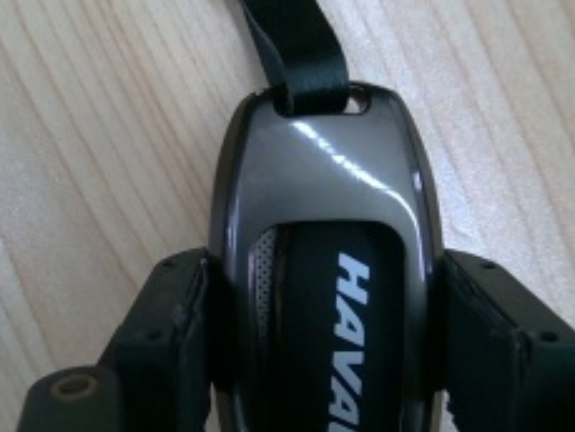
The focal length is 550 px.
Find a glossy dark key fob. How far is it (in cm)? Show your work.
Position in the image: (325, 337)
Edges: (214, 322), (425, 322)
Apparent size = 425 - 214 = 211 px
Physical size ~ 3.2 cm
Depth = focal length * physical size / apparent size = 550 * 3.2 / 211 = 8.3 cm
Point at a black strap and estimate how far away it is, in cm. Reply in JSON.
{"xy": [287, 36], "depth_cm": 7.9}
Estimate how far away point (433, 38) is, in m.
0.108
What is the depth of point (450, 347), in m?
0.084
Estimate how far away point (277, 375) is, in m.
0.085
